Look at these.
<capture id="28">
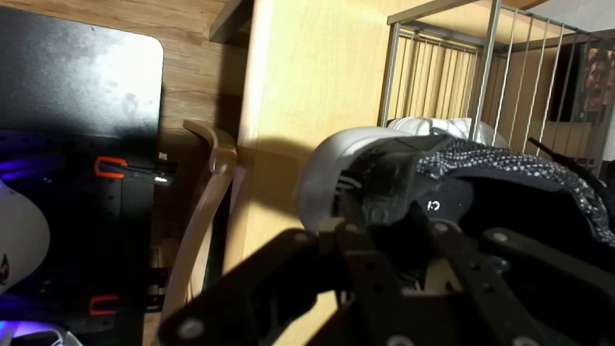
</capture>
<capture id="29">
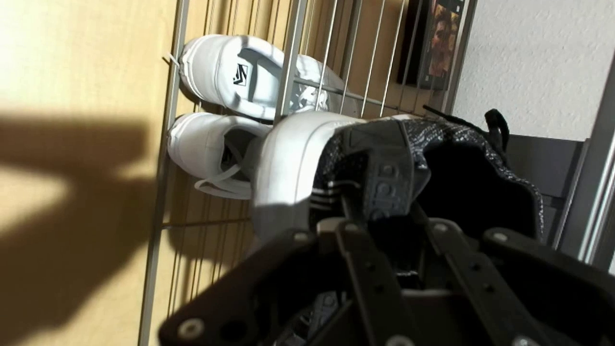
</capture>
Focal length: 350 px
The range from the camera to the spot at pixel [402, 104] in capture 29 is 81.1 cm.
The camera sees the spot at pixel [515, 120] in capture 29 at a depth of 82.4 cm.
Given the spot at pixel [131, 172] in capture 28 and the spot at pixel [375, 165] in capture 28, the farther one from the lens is the spot at pixel [131, 172] in capture 28.
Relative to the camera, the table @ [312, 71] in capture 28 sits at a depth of 58.6 cm.
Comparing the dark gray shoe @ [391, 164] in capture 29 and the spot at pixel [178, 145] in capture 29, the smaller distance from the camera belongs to the dark gray shoe @ [391, 164] in capture 29.
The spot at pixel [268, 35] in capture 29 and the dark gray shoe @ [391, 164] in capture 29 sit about 43.2 cm from each other.
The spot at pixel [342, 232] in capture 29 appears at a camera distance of 12.3 cm.
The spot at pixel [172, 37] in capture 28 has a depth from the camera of 119.3 cm.
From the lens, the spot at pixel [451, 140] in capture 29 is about 15.6 cm away.
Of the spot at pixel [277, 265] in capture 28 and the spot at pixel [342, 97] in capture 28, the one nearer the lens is the spot at pixel [277, 265] in capture 28.
